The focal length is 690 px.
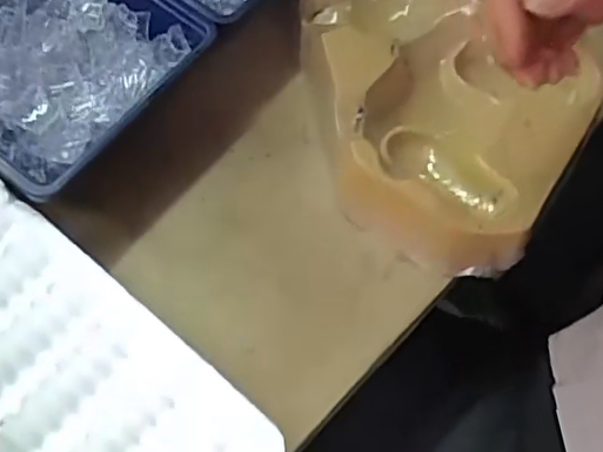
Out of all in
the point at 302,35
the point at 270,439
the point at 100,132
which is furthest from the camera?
the point at 302,35

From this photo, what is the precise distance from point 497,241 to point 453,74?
0.111 meters

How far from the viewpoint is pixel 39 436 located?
1.054 ft

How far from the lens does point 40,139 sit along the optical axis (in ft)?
1.135

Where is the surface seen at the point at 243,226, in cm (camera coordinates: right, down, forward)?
(-3.3, 0.0, 38.6)

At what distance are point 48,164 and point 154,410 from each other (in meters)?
0.135

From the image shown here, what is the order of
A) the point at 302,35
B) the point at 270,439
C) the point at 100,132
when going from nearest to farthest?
the point at 270,439, the point at 100,132, the point at 302,35

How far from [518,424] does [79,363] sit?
0.826ft

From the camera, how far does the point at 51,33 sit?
1.291 ft

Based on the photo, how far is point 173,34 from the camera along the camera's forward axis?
1.285 ft

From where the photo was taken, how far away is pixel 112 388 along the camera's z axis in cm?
33.3

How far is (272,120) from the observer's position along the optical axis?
425mm

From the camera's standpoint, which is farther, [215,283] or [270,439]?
[215,283]

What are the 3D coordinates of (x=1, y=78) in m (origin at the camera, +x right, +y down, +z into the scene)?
(-0.164, -0.081, 0.358)

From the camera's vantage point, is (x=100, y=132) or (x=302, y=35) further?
(x=302, y=35)

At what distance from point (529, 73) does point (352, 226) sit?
14.0 cm

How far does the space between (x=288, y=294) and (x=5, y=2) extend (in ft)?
0.801

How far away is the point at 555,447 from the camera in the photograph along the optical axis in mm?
410

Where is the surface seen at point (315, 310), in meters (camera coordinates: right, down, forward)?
(0.006, 0.044, 0.372)

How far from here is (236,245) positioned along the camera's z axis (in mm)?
379

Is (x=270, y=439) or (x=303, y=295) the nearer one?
(x=270, y=439)

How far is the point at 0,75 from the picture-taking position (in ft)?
1.182
